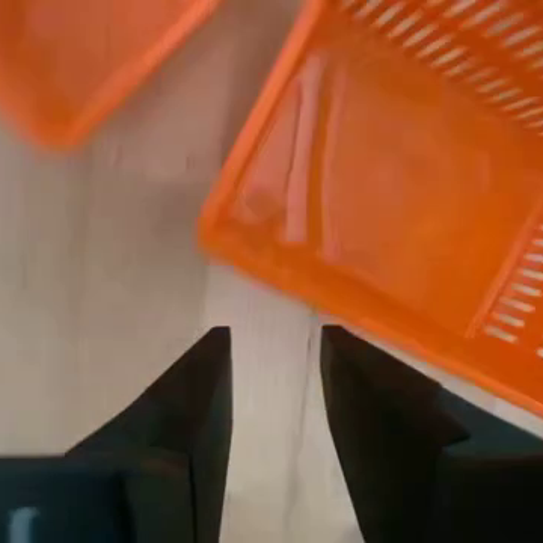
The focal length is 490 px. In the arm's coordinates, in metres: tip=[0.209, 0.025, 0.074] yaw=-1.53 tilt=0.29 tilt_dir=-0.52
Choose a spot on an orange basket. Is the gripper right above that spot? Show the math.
Orange basket: pixel (463, 193)
Going straight down, the gripper lands at: (226, 295)
Offset right in the image ≈ 0.101 m
Offset up in the image ≈ 0.041 m
Image right, in the arm's axes = (cos(yaw), sin(yaw)) = (cos(-1.53), sin(-1.53)) = (0.041, -0.999)
Image up, in the arm's axes = (-sin(yaw), cos(yaw)) = (0.999, 0.041)
Move = offset right × image right + offset up × image up = 0.101 × (0.041, -0.999) + 0.041 × (0.999, 0.041) = (0.045, -0.099) m
Goal = tip + move = (0.209, 0.025) + (0.045, -0.099) = (0.254, -0.074) m
Distance to move = √(0.045² + (-0.099)²) = 0.109 m
Lined up (within 0.02 m)? 0.109 ≥ 0.02, so no
